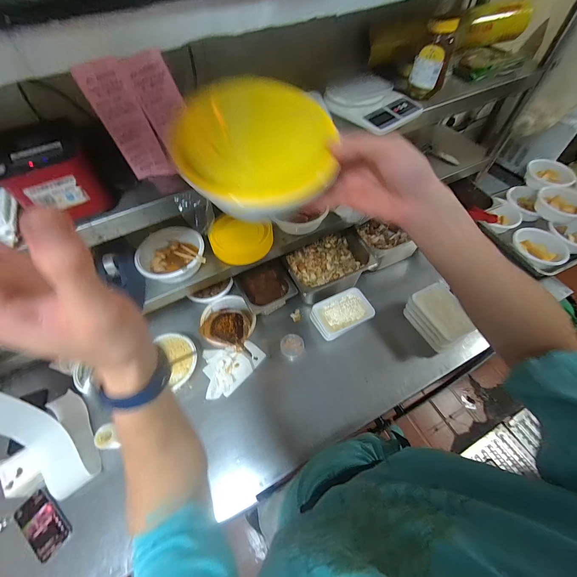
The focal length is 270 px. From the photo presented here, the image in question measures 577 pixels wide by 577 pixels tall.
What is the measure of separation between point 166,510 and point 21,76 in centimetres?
51.1

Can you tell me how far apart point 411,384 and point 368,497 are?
507 millimetres

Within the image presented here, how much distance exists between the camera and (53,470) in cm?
64.6

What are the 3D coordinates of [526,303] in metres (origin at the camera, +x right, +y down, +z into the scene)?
(0.271, 0.017, 0.306)

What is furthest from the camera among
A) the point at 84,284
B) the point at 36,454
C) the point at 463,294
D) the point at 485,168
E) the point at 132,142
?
the point at 485,168

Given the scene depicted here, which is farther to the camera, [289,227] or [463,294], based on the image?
[289,227]

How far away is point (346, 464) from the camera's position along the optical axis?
48.3cm

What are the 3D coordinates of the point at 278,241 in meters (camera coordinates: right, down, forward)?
(-0.027, -0.135, 0.769)

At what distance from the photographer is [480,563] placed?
7.70 inches

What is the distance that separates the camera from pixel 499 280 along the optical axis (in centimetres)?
31.0

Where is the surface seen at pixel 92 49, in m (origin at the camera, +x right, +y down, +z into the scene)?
(-0.236, -0.288, 0.325)

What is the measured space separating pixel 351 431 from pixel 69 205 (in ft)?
2.662

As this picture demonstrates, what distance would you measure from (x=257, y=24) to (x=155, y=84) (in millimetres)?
164

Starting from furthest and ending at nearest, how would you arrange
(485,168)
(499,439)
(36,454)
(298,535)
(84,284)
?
(499,439) → (485,168) → (36,454) → (298,535) → (84,284)

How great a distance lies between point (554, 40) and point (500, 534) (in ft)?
3.960

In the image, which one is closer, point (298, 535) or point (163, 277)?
point (298, 535)

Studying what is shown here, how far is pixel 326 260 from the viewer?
0.928 m

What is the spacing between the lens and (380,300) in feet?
3.325

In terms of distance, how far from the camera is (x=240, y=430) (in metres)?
0.744

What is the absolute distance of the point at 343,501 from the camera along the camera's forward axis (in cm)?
35.7

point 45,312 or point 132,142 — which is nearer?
point 45,312

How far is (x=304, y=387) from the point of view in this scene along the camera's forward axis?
801 millimetres

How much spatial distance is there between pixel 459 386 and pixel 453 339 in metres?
1.006
